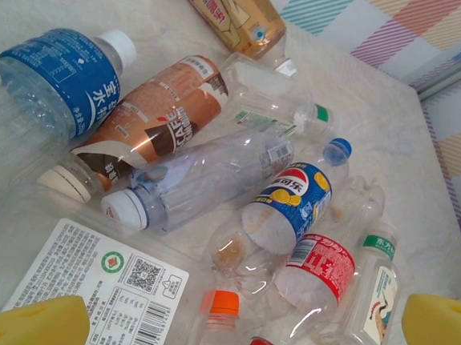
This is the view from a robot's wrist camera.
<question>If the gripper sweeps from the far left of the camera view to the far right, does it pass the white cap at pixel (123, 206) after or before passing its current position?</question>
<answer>before</answer>
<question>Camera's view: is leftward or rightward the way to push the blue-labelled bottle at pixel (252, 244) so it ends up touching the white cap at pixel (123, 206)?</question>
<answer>leftward</answer>
